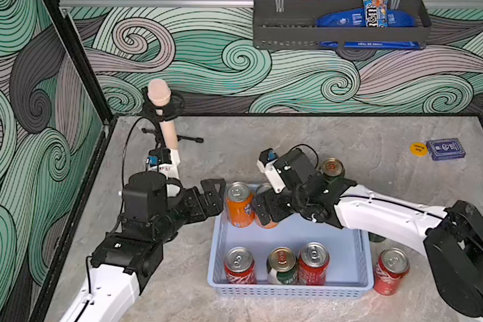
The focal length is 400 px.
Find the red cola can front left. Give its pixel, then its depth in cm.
(239, 262), 80.9 cm
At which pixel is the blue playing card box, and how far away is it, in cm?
(450, 148), 113.3 cm
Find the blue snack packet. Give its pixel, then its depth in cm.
(376, 11), 91.9 cm
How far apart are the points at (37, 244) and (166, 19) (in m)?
0.62
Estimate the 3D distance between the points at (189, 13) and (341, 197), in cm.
64.8
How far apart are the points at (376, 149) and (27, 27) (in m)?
0.92
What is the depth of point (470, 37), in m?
1.08
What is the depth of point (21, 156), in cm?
87.6
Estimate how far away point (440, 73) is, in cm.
117.1
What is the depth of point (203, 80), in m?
1.21
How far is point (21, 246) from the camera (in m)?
0.87
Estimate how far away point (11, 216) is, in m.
0.84
